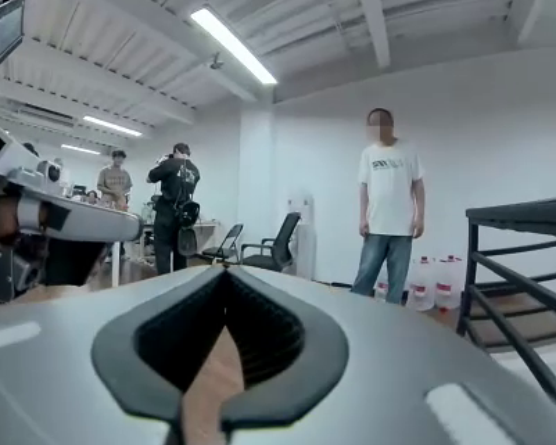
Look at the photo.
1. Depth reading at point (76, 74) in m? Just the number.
1.59
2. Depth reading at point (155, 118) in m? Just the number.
3.73
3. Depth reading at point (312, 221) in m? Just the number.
2.49
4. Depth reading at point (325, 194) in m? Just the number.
2.42
